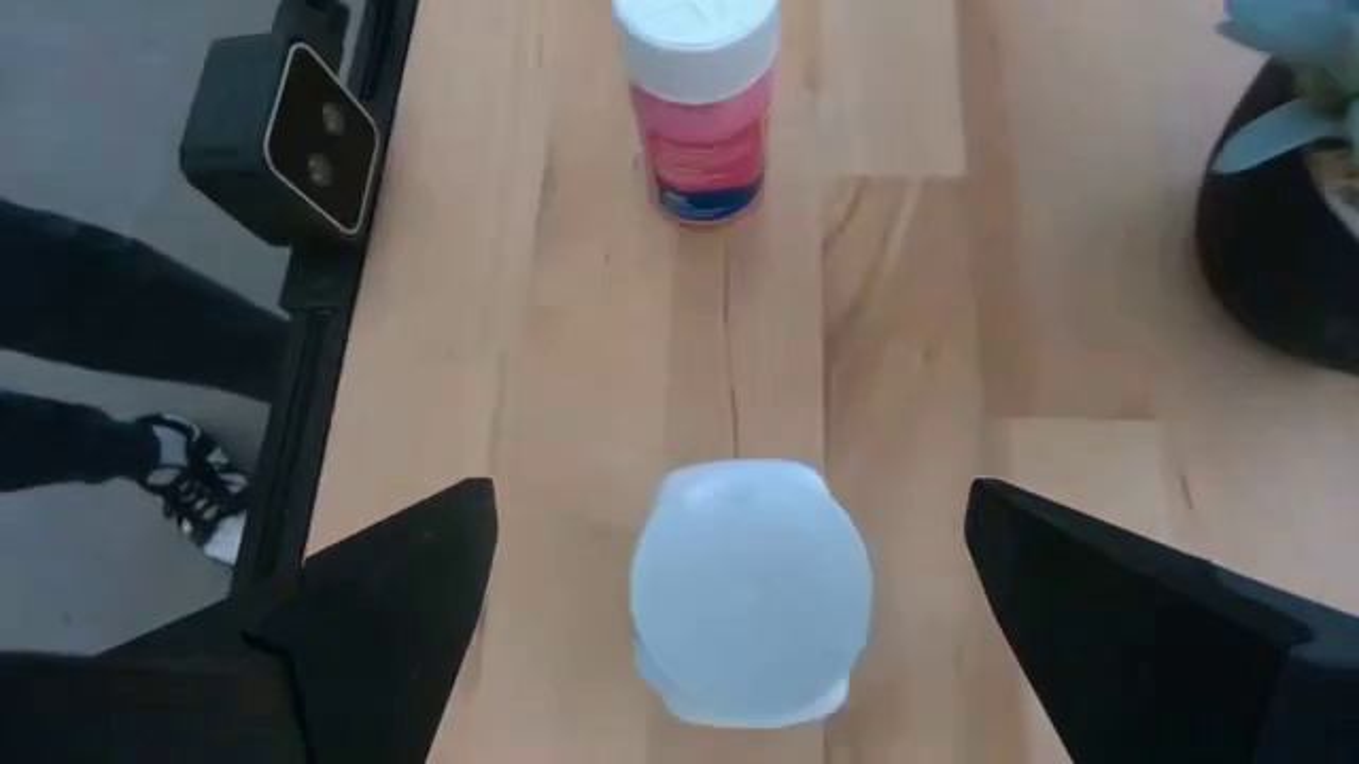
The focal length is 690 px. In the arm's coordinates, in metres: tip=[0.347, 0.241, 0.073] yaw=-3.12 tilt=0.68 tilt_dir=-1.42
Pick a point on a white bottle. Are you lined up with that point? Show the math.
White bottle: pixel (748, 595)
Where the gripper would land if it went straight down: (743, 508)
Gap right in the image ≈ 0.001 m
Gap up in the image ≈ -0.014 m
Image right, in the arm's axes = (cos(yaw), sin(yaw)) = (cos(-3.12), sin(-3.12)) = (-1.000, -0.022)
Image up, in the arm's axes = (-sin(yaw), cos(yaw)) = (0.022, -1.000)
Move = gap right · image right + gap up · image up = 0.001 · (-1.000, -0.022) + (-0.014) · (0.022, -1.000) = (-0.001, 0.014) m
New position = tip + move = (0.347, 0.241) + (-0.001, 0.014) = (0.346, 0.255) m
Length of the move = √((-0.001)² + 0.014²) = 0.014 m
Lined up (within 0.02 m)? 0.014 < 0.02, so yes
